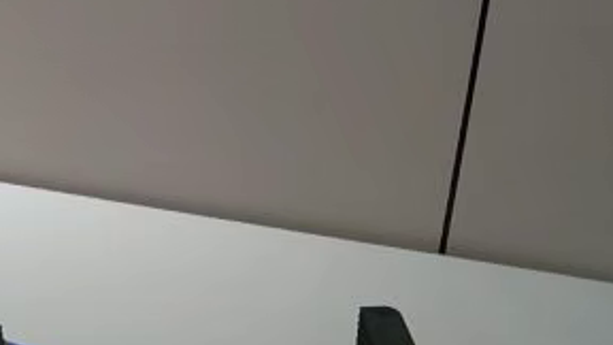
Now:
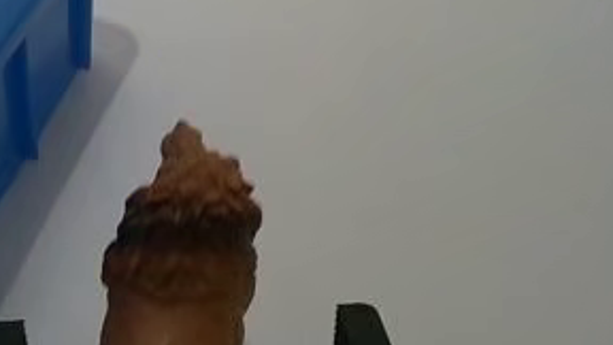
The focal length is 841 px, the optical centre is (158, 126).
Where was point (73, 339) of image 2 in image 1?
out of view
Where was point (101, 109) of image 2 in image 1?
out of view
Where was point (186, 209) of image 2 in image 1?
out of view
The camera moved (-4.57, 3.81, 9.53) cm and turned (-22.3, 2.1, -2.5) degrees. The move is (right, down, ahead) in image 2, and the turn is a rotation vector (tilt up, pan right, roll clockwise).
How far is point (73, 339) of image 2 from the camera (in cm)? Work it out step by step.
In image 1: out of view, so can't triangulate
Depth ≈ 22.9 cm
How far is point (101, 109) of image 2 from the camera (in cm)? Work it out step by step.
In image 1: out of view, so can't triangulate
Depth ≈ 29.1 cm
